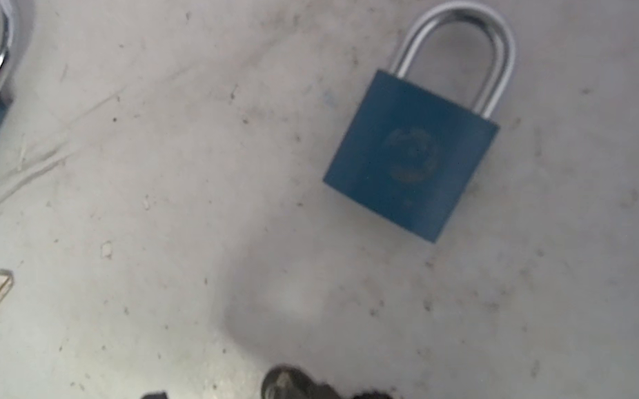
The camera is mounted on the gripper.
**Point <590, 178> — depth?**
Around 10.2 cm.

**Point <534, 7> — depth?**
Around 9.9 cm.

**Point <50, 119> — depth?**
Around 11.6 cm.

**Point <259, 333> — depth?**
Around 11.6 cm.

